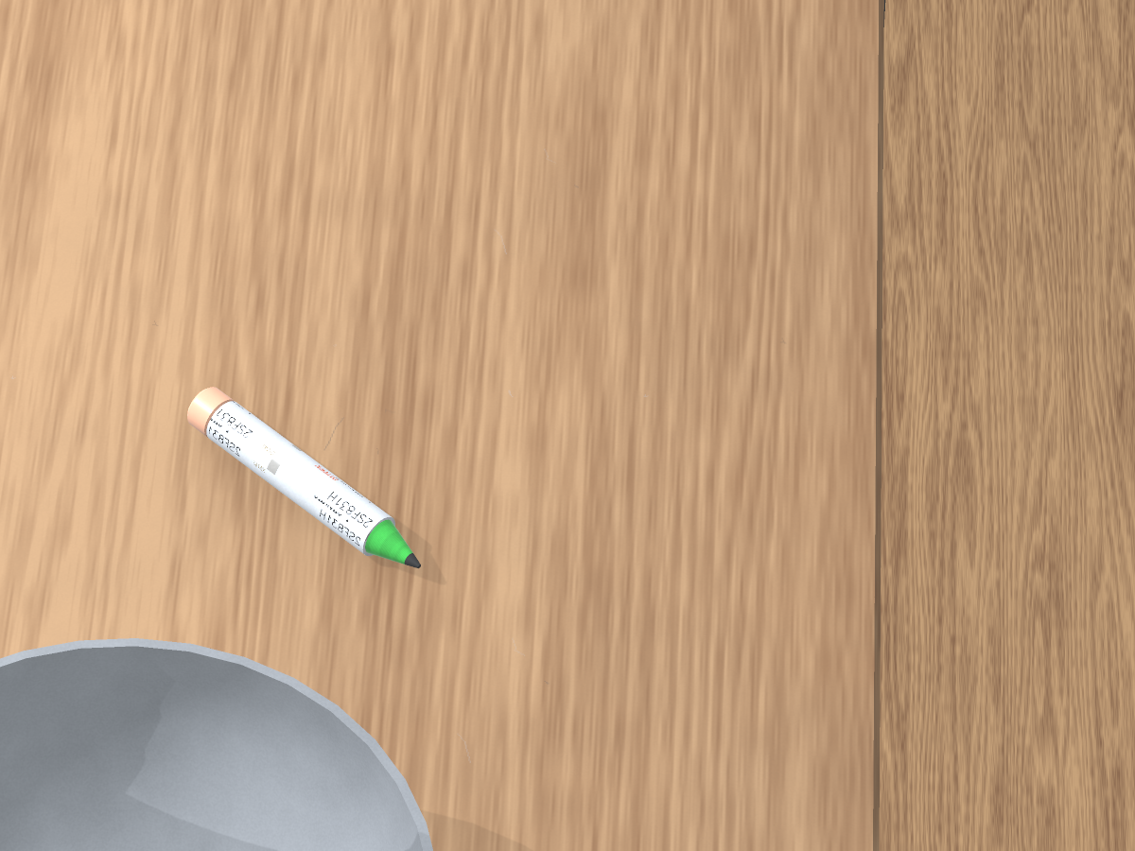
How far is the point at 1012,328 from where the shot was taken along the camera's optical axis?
2606mm

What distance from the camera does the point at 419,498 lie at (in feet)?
5.22

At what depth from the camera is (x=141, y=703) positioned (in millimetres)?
1485

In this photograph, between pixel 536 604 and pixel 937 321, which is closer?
pixel 536 604

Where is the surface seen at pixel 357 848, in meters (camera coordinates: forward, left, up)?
(1.464, 0.064, -0.128)

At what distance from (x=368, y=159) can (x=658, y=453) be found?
0.17 meters

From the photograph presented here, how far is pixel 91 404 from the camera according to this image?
1617 millimetres

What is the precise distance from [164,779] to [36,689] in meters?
0.05

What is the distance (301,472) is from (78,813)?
0.15 m

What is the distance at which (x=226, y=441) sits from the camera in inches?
62.70

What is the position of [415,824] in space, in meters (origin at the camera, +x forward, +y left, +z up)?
(1.430, 0.045, -0.118)

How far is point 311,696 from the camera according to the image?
1459 mm

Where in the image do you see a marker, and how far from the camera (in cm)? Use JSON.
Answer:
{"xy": [298, 477], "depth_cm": 157.8}

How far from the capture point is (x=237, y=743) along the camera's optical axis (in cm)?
148.4

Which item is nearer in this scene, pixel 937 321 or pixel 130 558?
pixel 130 558

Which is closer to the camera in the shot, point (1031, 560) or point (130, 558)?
point (130, 558)

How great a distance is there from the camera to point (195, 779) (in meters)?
1.49

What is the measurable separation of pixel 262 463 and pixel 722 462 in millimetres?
152
